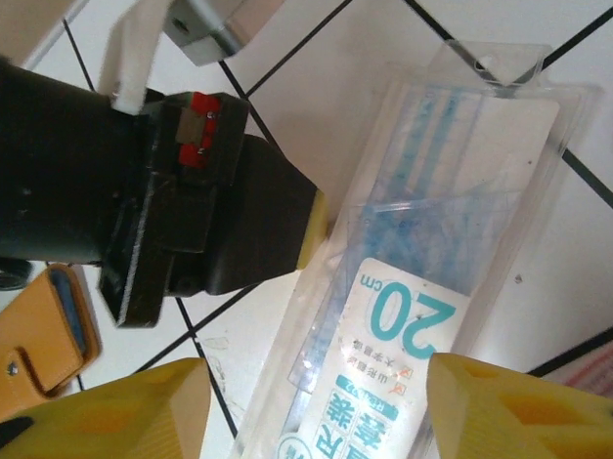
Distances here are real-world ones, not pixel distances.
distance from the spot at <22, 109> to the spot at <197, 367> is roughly 8 centimeters
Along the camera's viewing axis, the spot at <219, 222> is 13 centimeters out.
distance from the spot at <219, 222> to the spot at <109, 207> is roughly 3 centimeters
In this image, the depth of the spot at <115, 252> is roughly 11 centimeters.
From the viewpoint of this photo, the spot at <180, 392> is 8 centimeters away.
